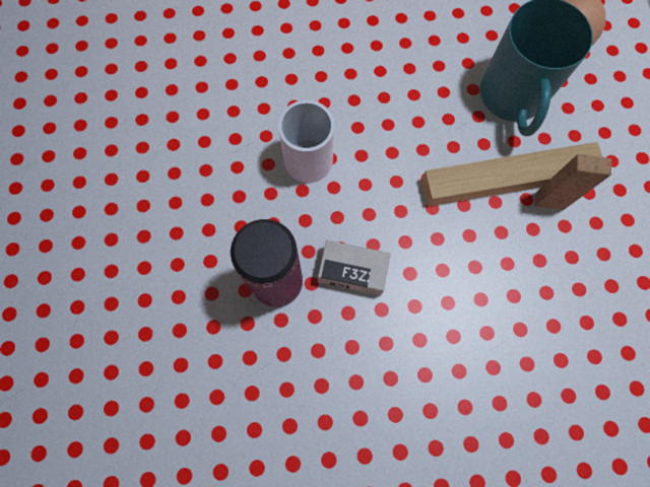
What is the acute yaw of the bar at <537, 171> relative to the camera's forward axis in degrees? 79°
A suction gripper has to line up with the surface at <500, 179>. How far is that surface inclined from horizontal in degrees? 0°
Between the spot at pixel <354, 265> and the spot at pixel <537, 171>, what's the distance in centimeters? 21.6cm
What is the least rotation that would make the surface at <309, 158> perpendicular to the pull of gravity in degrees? 90°
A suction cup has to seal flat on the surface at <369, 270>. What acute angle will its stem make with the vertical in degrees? 0°
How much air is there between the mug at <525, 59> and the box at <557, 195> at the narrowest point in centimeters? 4.7cm
